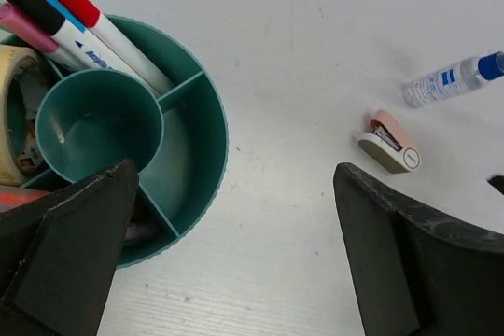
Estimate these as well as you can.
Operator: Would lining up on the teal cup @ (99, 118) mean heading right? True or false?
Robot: false
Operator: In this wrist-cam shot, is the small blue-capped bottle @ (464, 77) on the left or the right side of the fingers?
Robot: Right!
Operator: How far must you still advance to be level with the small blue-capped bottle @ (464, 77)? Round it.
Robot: The small blue-capped bottle @ (464, 77) is 18 cm ahead.
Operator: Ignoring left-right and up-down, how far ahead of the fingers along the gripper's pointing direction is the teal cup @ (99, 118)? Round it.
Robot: Approx. 10 cm.
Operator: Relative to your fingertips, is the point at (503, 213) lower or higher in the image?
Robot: In the image, the point at (503, 213) appears lower than the fingertips.
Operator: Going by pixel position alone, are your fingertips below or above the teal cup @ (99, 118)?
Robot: In the photo, the fingertips are below the teal cup @ (99, 118).
